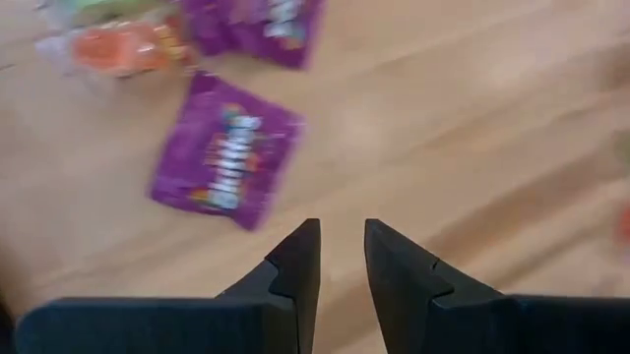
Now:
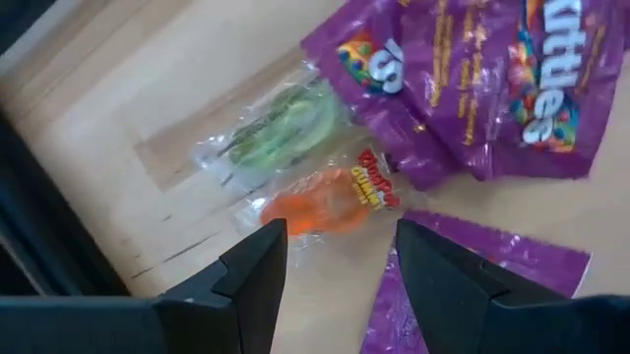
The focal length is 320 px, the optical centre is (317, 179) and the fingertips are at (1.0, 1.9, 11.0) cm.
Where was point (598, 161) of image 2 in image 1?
[312, 61]
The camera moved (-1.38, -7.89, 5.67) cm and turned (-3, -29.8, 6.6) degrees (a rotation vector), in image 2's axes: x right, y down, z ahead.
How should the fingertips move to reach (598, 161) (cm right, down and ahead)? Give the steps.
In image 1: (312, 61)
Lens distortion: small
Corrected for the turn = (312, 61) rotated by (3, 29.8, -6.6) degrees = (477, 15)
Parallax in y = 15 - 161 = -146 px
Pixels from centre = 15 - 179 = -164 px
Depth = (focal length * move down - pixels from centre * move ahead) / parallax = (320 * (-7.89) - (-164) * 5.67) / (-146) = (-2524.8 - (-929.88)) / (-146) = -1594.92 / (-146) = 10.9 cm
Right of the camera = (x - centre x) * depth / focal length = (598 - 317) * 10.9 / 320 = 9.6 cm
Down from the camera = (y - centre y) * depth / focal length = (161 - 179) * 10.9 / 320 = -0.6 cm
From the fingertips = (right, down, depth) - fingertips = (9.6, -0.6, 10.9) - (1.0, 1.9, 11.0) = (8.6, -2.5, -0.1) cm
Would closing now pinch that exact spot? no
